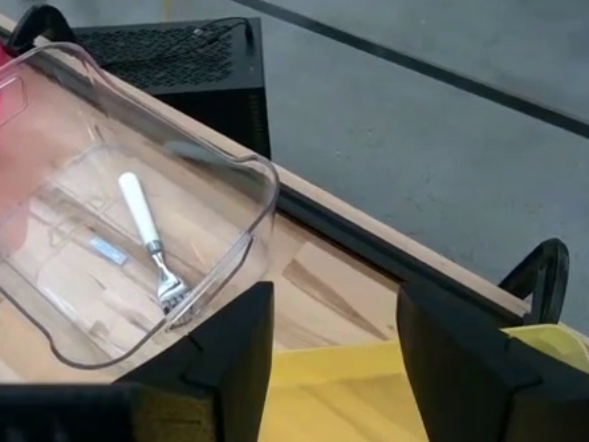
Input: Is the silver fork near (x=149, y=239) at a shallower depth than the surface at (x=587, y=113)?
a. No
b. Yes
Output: b. Yes
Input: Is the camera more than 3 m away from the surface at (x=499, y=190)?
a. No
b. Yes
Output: a. No
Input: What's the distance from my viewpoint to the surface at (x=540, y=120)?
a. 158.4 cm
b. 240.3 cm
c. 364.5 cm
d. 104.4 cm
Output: a. 158.4 cm
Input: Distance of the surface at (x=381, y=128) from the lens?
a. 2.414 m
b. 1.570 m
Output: b. 1.570 m
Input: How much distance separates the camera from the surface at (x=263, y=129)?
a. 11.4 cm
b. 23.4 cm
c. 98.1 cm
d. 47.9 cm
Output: c. 98.1 cm
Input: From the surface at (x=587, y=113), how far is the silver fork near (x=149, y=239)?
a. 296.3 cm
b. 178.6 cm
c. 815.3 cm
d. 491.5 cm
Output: b. 178.6 cm
